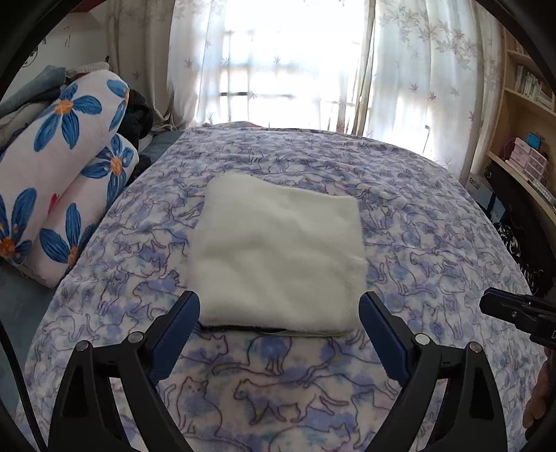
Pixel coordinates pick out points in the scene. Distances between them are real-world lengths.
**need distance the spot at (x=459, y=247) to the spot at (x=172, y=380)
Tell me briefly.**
Roughly 31.3 inches.

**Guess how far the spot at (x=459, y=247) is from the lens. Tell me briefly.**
Approximately 19.2 inches.

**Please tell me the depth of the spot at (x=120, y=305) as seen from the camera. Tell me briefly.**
13.0 inches or so.

